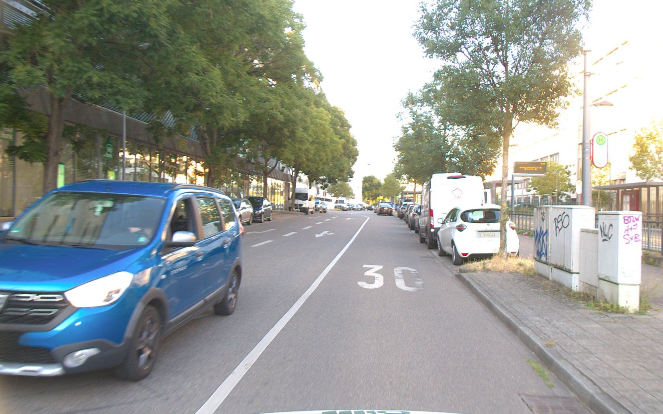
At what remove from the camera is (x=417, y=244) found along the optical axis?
23.4 metres

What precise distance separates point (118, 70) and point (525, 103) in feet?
28.8

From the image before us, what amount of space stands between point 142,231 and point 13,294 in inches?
82.9

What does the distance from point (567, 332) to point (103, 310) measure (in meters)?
5.34

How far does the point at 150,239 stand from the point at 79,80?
6.06m

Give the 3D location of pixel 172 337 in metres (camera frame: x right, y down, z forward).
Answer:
(-1.57, 1.22, 5.34)

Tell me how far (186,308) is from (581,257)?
6.97m

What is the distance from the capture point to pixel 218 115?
555 inches

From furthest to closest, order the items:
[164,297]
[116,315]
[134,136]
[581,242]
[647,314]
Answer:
[134,136] → [581,242] → [647,314] → [164,297] → [116,315]

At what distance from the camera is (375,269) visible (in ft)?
45.6

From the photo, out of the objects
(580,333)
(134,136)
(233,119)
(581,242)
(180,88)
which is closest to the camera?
(580,333)

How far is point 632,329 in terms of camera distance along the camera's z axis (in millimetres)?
6982

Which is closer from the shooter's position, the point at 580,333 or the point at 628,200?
the point at 580,333

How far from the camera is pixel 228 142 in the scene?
28111 millimetres

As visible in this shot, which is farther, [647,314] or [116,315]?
[647,314]

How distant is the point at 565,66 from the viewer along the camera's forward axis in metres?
11.7

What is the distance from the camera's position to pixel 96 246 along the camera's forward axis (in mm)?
5104

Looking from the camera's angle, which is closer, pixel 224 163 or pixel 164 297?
pixel 164 297

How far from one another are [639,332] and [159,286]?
5.67 metres

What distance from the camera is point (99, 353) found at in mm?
4149

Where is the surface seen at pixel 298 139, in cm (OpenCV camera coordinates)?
(-197, -318, 2879)

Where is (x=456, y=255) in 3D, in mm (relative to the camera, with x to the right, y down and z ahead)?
(3208, 1324, 14921)

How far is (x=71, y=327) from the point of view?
161 inches
